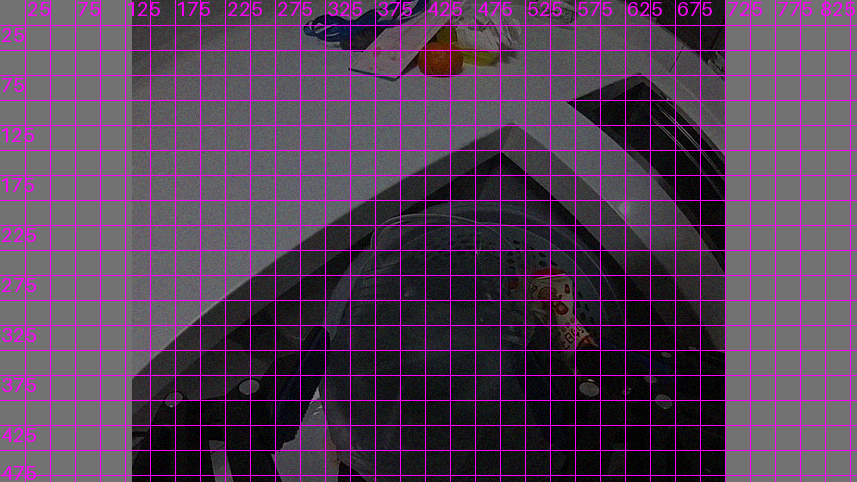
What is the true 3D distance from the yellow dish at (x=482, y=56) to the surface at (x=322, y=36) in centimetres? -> That's roughly 17.8 centimeters.
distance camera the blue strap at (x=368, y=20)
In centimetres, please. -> Somewhere near 23.9 centimeters.
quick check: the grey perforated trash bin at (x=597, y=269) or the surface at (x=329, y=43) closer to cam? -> Looks like the grey perforated trash bin at (x=597, y=269).
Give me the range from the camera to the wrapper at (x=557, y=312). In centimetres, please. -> About 15.6 centimeters from the camera.
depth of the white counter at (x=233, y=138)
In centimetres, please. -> That's 17.5 centimeters.
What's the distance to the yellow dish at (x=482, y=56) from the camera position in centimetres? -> I'd say 25.0 centimeters.
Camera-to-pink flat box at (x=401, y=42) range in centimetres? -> 23.2 centimeters, roughly.
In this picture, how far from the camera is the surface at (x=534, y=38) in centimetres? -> About 35.5 centimeters from the camera.
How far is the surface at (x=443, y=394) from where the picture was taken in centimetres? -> Depth: 8.3 centimeters.
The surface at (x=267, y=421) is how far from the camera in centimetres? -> It's roughly 5.7 centimeters from the lens.
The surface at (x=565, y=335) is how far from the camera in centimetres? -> Roughly 14.8 centimeters from the viewpoint.
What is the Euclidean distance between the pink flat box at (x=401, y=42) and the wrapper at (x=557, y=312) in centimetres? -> Around 26.9 centimeters.
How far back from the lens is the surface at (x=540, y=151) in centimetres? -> Approximately 21.1 centimeters.
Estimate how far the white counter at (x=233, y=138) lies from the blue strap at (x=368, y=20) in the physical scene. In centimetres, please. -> Around 19.4 centimeters.
